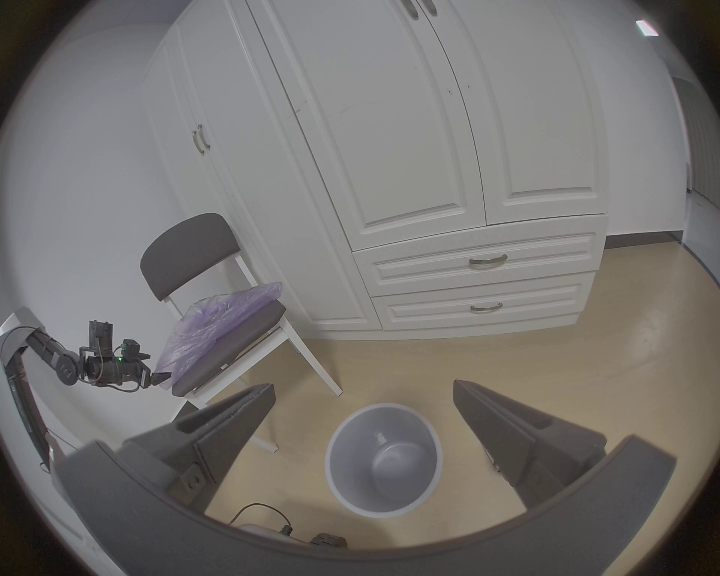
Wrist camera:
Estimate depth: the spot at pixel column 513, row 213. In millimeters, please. 400 mm
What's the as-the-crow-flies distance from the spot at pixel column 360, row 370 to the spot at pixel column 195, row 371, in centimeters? 59.2 cm
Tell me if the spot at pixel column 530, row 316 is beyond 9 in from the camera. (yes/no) Yes
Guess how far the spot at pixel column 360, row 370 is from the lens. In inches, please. 30.4 in
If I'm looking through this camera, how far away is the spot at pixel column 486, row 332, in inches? 26.0 in
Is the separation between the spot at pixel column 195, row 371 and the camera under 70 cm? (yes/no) Yes
